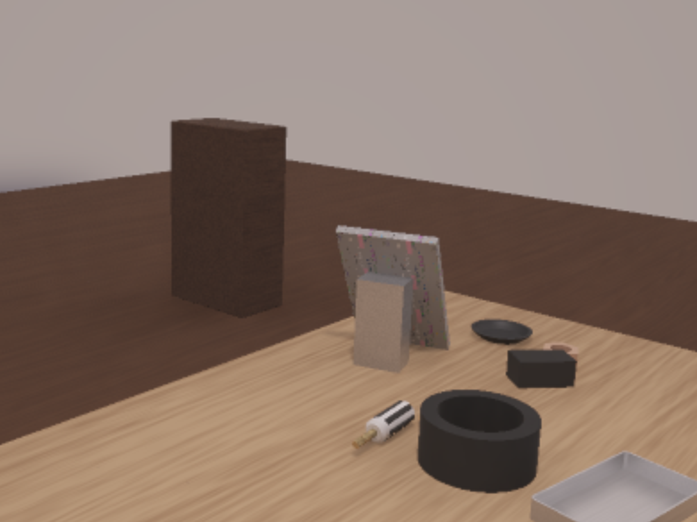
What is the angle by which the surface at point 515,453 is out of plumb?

0 deg

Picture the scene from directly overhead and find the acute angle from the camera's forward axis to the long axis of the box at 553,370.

79 deg

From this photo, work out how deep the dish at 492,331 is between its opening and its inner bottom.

9 mm

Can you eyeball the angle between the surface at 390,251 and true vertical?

31 deg

